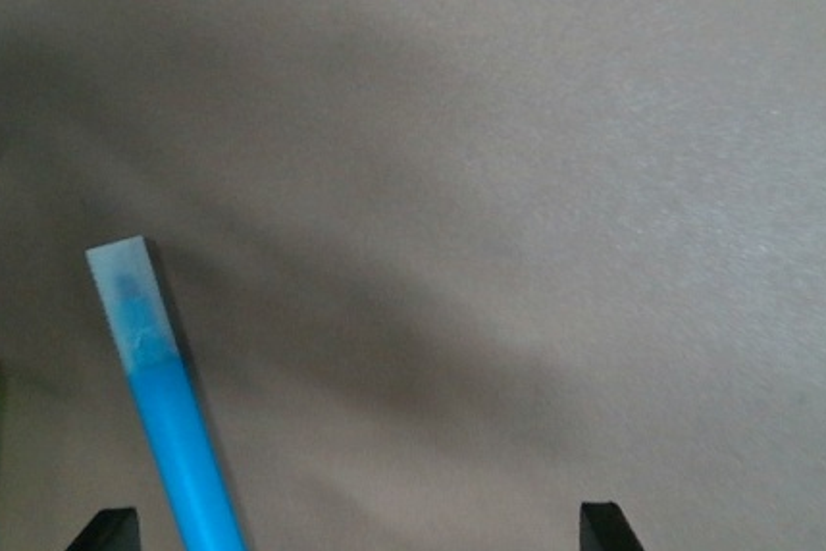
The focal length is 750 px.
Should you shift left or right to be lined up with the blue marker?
left
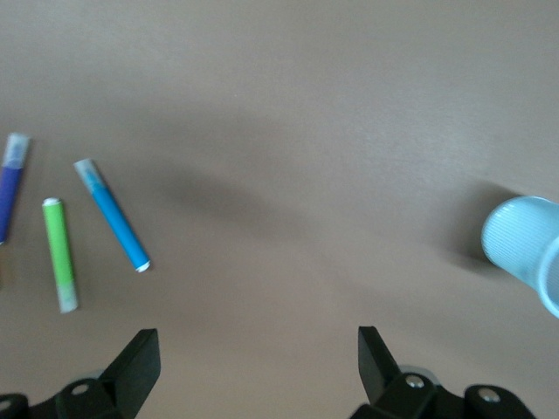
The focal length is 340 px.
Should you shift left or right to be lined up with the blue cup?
right
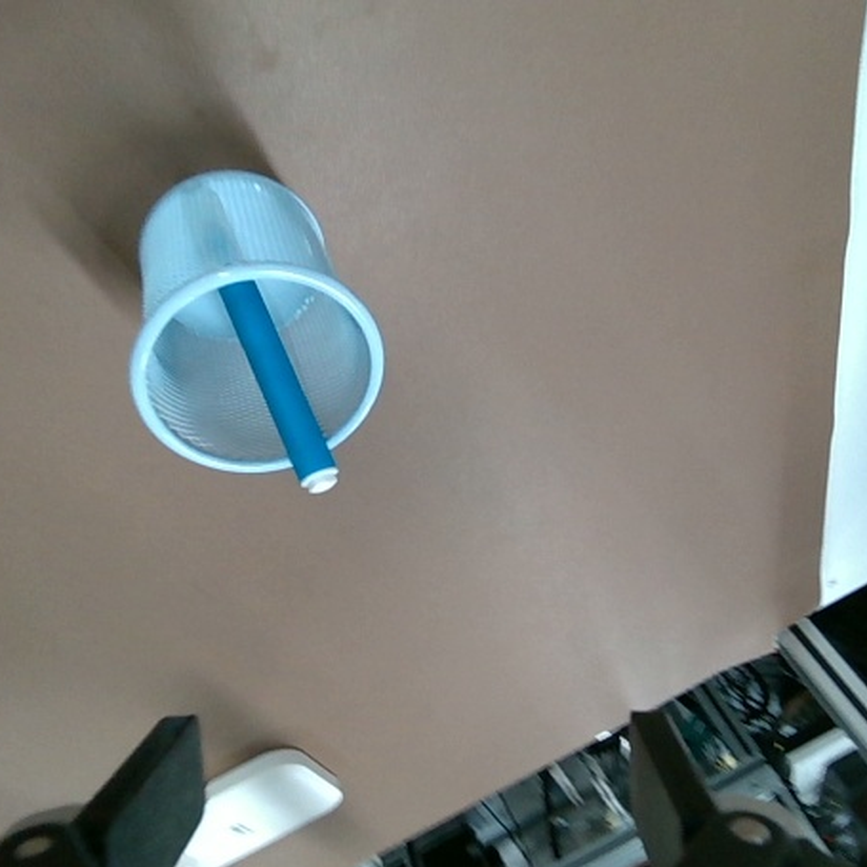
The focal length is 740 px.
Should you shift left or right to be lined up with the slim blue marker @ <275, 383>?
left
